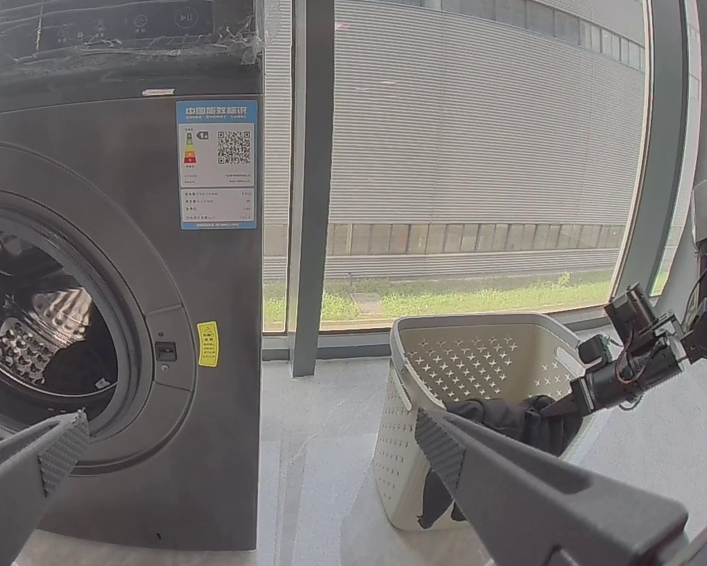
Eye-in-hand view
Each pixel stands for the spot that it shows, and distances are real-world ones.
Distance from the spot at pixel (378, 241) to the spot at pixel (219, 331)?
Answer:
31.5 inches
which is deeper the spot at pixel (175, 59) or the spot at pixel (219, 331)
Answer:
It would be the spot at pixel (219, 331).
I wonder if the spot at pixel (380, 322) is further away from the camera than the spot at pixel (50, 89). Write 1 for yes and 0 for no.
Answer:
1
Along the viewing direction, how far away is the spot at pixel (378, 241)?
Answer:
Close to 42.6 inches.
